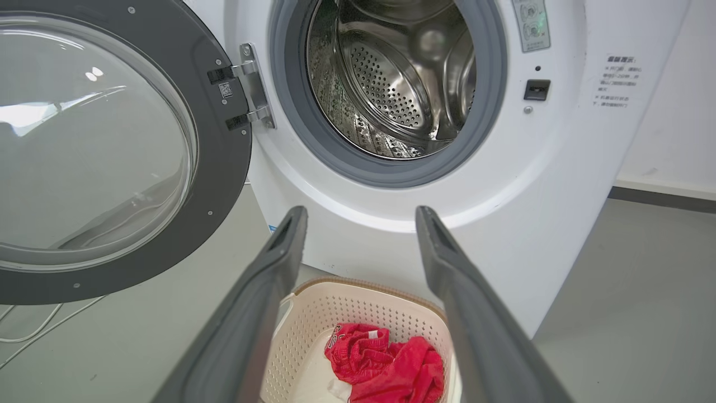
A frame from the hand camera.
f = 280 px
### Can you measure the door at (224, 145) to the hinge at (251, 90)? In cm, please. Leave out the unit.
10.4

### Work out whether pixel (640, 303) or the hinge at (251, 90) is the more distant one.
pixel (640, 303)

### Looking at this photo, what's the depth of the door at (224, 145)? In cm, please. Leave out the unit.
45.1

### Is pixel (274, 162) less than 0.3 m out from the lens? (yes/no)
No.

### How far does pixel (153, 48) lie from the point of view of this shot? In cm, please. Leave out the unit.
34.6

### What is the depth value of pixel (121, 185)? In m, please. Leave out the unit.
0.378

